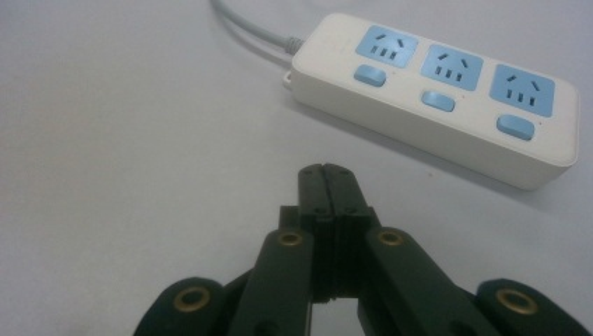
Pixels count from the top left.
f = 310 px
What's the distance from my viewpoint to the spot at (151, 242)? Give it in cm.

15.9cm

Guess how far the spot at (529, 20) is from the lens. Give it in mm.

264mm

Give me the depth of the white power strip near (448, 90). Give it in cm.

17.8cm

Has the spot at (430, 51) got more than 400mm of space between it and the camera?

Nope

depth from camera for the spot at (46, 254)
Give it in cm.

15.5cm

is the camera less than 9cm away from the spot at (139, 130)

Nope

